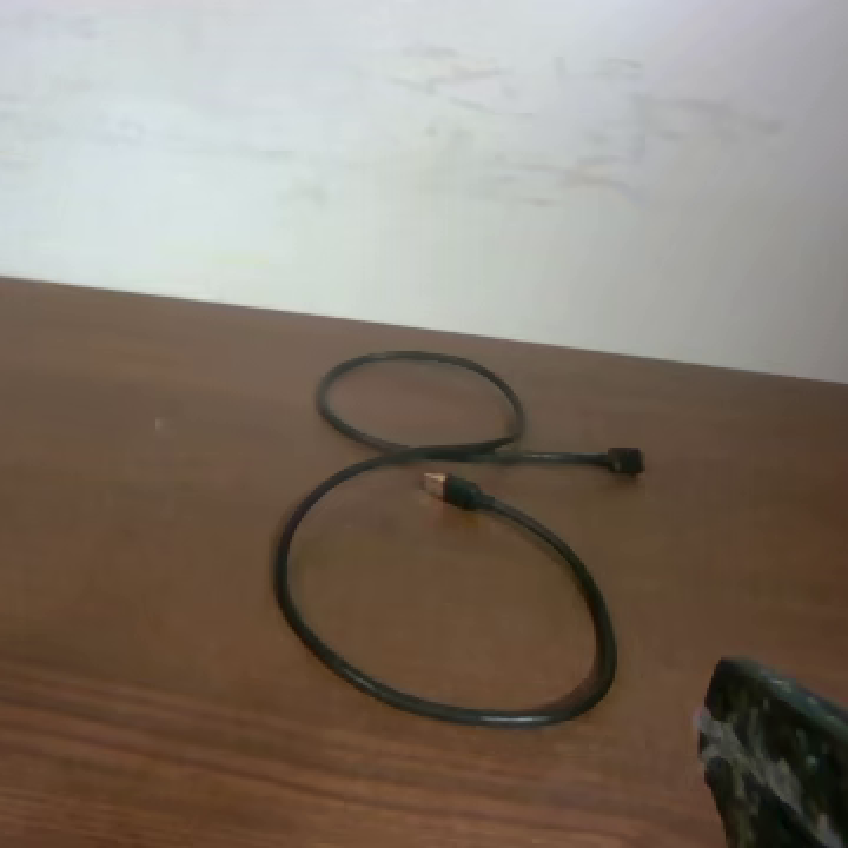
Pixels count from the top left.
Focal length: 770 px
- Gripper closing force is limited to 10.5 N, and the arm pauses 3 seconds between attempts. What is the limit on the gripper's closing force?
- 10.5 N
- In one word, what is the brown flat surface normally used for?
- Support
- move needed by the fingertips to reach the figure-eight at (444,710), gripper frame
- Right by 4.0 cm; down by 15.5 cm; forward by 15.2 cm
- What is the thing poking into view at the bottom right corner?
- It looks like a dark, scuffed finger of the gripper.
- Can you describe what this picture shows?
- A black cable with a plug at each end lies in loops on a brown wood-look surface in front of a pale, marked wall, with part of a dark, scuffed gripper at the lower right.
